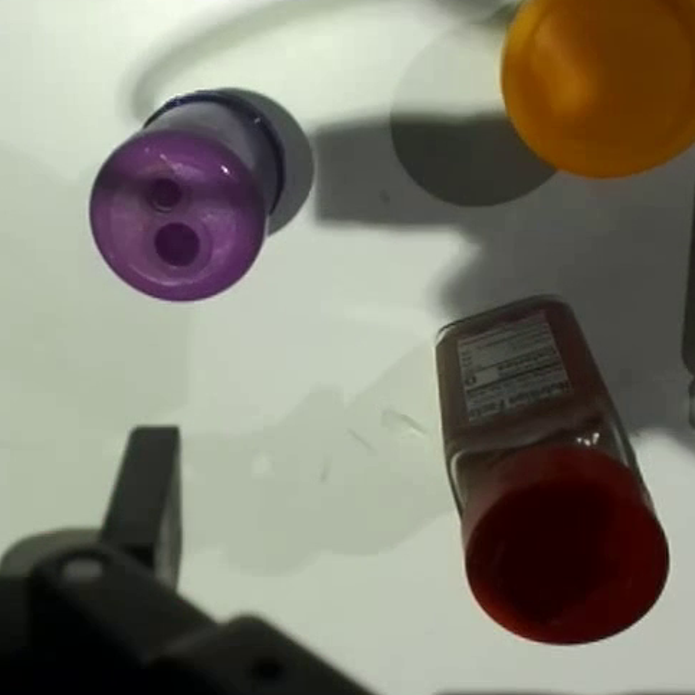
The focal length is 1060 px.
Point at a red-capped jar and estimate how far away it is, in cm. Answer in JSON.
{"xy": [560, 525], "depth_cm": 23.3}
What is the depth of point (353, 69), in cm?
30.4
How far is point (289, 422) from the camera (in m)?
0.353
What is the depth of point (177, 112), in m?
0.292
